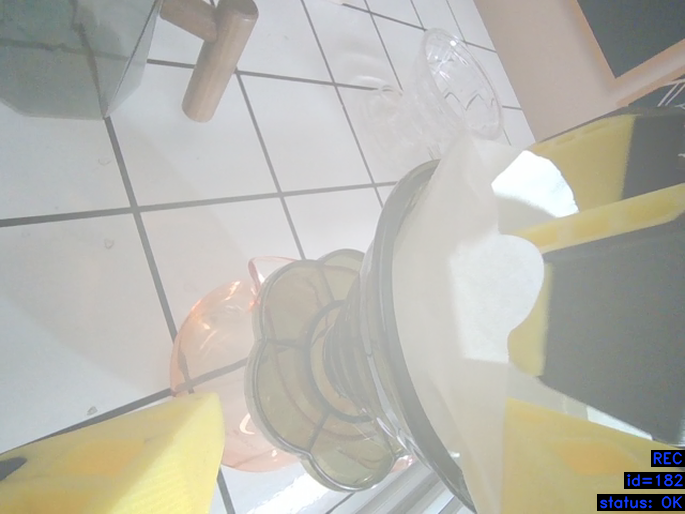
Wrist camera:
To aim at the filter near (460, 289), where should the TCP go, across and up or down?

Right: 2.3 centimetres; up: 2.8 centimetres

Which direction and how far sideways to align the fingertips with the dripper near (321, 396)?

Left: 0.9 centimetres

